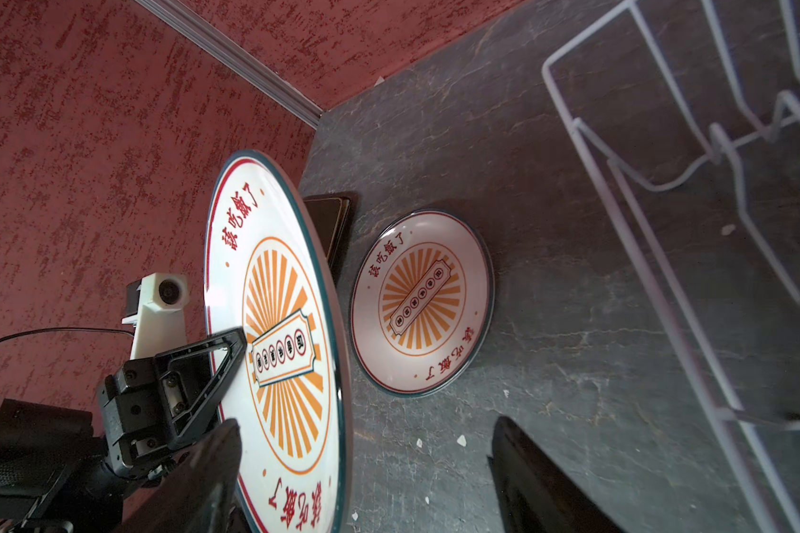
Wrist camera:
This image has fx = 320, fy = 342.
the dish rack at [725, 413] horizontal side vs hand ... right
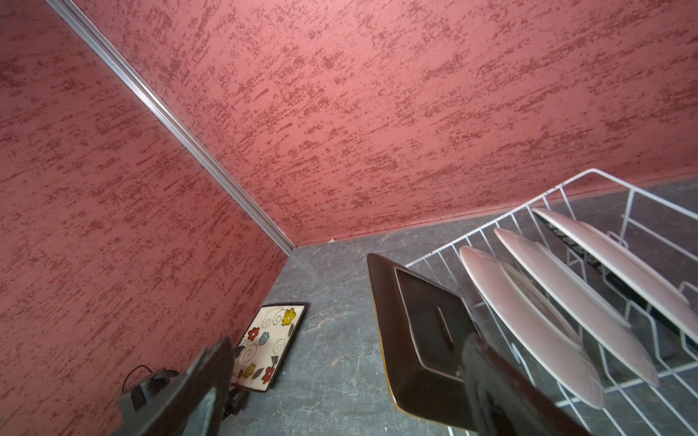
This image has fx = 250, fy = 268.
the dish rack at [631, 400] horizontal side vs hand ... right
